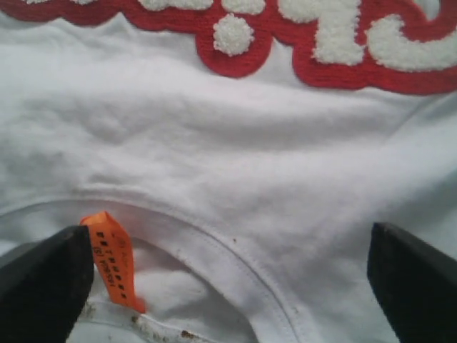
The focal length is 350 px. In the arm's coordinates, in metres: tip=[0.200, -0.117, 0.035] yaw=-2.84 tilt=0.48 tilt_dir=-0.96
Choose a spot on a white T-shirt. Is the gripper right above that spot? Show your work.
White T-shirt: at (248, 185)
Where the gripper would land: (244, 235)
Gap right in the picture: about 0.002 m
Gap up in the picture: about 0.022 m
Picture right, in the arm's axes = (cos(yaw), sin(yaw)) = (cos(-2.84), sin(-2.84)) = (-0.955, -0.297)
Picture up, in the arm's axes = (-sin(yaw), cos(yaw)) = (0.297, -0.955)
Move = gap right * picture right + gap up * picture up = 0.002 * (-0.955, -0.297) + 0.022 * (0.297, -0.955) = (0.005, -0.022) m
Target = tip + move = (0.200, -0.117) + (0.005, -0.022) = (0.205, -0.139) m
Distance to move = sqrt(0.005^2 + (-0.022)^2) = 0.023 m
Lined up (within 0.02 m)? 0.023 >= 0.02, so no
